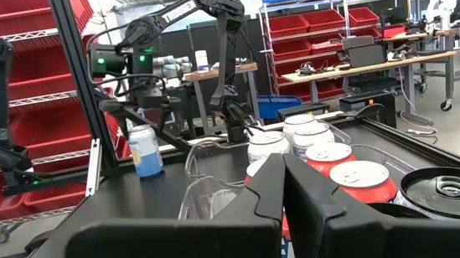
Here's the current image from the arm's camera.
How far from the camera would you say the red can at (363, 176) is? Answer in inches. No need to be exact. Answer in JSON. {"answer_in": 10}
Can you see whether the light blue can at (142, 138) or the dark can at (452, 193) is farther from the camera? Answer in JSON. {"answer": "light blue can"}
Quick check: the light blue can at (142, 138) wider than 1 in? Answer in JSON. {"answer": true}
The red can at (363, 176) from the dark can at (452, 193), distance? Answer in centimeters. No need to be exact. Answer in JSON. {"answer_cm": 10}
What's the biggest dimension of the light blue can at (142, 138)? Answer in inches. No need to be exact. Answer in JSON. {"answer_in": 5}
